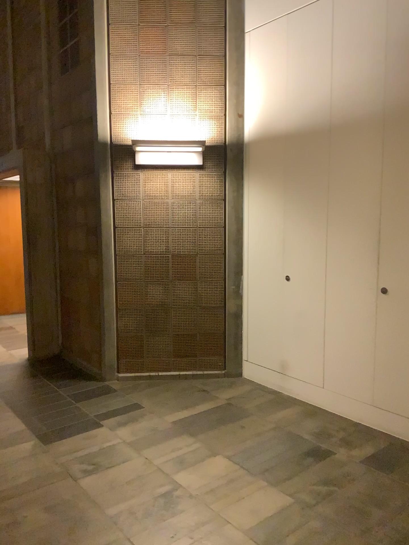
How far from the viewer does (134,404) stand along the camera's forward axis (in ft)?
12.1

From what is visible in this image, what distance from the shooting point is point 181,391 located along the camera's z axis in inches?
157

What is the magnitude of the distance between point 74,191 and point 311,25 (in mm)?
2630

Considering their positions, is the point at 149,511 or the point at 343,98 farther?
the point at 343,98

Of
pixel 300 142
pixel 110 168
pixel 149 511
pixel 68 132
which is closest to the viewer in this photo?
pixel 149 511

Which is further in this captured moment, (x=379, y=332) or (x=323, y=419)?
(x=323, y=419)

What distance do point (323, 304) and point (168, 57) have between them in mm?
2533

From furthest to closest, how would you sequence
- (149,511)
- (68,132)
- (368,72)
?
(68,132)
(368,72)
(149,511)

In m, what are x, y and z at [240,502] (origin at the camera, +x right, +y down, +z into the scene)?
(0.20, 1.26, 2.41)

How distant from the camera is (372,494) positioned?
2.49 meters

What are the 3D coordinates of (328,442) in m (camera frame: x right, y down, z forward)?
(0.84, 1.19, 3.06)

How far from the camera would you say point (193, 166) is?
4.12 metres

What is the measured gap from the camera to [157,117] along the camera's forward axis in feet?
13.3

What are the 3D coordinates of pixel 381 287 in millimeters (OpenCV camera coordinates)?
(1240, 146, 3160)

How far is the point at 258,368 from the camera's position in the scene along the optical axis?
4.19 meters

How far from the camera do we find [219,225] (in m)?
4.23

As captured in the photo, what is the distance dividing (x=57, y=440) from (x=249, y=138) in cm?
292

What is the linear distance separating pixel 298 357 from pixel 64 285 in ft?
8.56

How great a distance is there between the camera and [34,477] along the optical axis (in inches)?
105

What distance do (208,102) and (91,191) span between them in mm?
1386

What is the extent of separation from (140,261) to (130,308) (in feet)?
1.49

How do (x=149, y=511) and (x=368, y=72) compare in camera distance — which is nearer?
(x=149, y=511)

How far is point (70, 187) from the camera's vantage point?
182 inches
